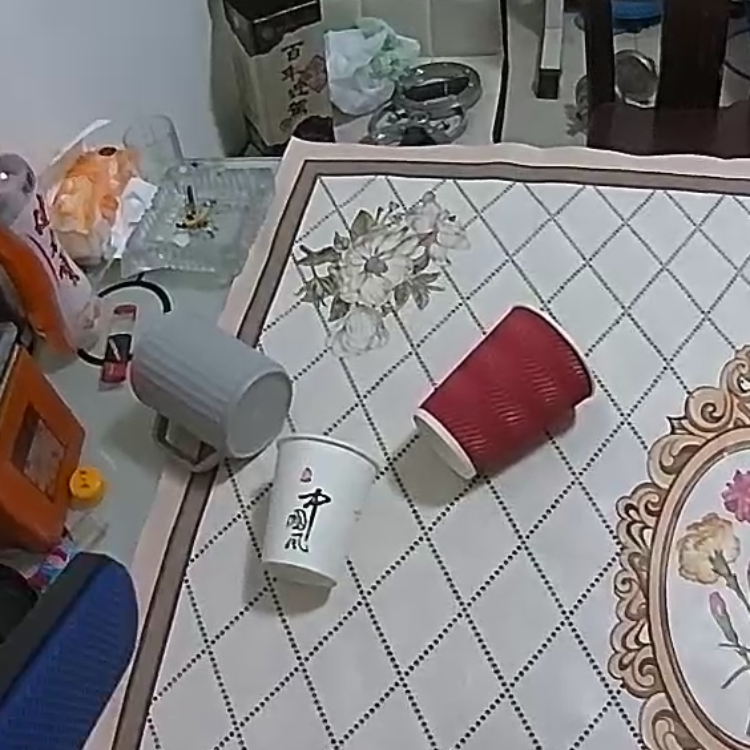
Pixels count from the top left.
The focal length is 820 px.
Input: In this photo, with respect to the orange box at <23, 456>, does the grey mug appear left or right?
Output: Right
Input: Across the image, toward the orange box at <23, 456>, which way does the red ribbed cup need to go? Left or right?
Output: Left
Input: Fingers open to 7 in. Is the red ribbed cup narrow enough for them? Reply YES or NO.
Output: YES
